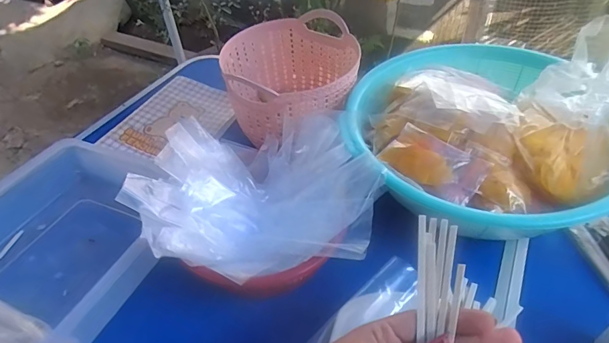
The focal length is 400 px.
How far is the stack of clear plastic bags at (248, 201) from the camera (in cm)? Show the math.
Edges: (116, 194), (381, 185)
Actual size ≈ 26.1 cm
Size in pixels = √((381 − 116)² + (194 − 185)²) = 265 px
Distance = focal length × actual size ÷ size in pixels = 400 × 26.1 ÷ 265 = 39.4 cm
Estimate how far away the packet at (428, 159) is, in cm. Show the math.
Edges: (389, 143), (479, 188)
Actual size ≈ 10.1 cm
Size in pixels = √((479 − 389)² + (188 − 143)²) = 101 px
Distance = focal length × actual size ÷ size in pixels = 400 × 10.1 ÷ 101 = 40.0 cm
